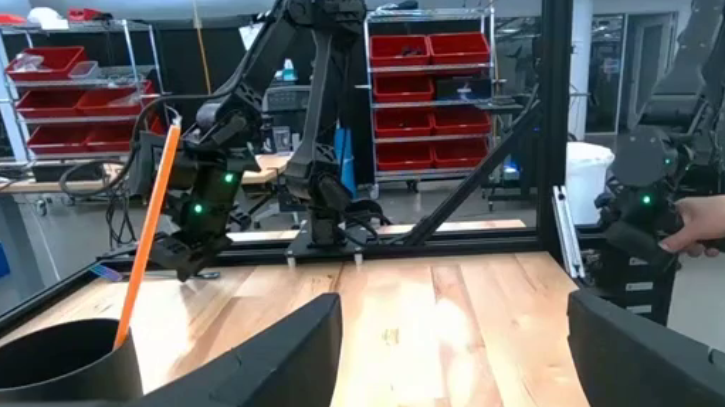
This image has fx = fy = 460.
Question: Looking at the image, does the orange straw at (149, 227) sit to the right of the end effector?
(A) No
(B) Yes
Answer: (A) No

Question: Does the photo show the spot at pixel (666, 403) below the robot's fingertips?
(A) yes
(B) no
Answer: (A) yes

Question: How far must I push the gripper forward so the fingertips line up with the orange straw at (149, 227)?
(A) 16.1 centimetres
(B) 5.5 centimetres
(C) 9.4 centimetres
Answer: (A) 16.1 centimetres

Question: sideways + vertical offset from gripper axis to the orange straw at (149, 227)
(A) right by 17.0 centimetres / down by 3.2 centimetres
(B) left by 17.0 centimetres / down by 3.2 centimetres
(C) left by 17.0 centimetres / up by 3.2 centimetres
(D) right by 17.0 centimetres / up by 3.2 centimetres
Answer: (B) left by 17.0 centimetres / down by 3.2 centimetres

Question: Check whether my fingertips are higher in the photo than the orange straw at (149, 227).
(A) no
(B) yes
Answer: (A) no

